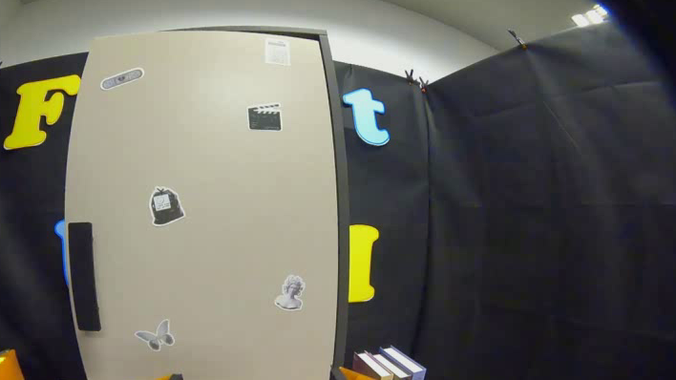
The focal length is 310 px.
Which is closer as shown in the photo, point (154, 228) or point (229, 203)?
point (154, 228)

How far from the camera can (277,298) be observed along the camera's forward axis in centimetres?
33.3

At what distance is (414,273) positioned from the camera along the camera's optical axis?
1130 mm

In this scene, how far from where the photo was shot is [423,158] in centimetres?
125.4

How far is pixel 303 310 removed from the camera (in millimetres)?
346

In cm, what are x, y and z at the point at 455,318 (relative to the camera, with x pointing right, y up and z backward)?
(46.6, -49.2, -98.2)

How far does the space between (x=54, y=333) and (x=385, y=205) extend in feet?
4.012

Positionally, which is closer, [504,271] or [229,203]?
[229,203]

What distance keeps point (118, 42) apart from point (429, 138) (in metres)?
1.193

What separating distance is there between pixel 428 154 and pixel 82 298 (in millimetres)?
1271

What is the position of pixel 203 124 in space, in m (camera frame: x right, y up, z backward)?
(-0.151, 0.092, -0.328)

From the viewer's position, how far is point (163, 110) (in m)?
0.307

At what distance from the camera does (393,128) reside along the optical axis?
122.3 centimetres

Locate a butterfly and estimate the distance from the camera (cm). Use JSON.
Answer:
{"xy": [157, 338], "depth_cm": 25.6}

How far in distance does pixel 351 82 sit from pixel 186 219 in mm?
1079

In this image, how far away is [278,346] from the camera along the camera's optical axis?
0.324m

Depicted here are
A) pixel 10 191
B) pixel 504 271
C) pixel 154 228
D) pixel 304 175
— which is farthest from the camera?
pixel 504 271

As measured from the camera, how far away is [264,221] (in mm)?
343
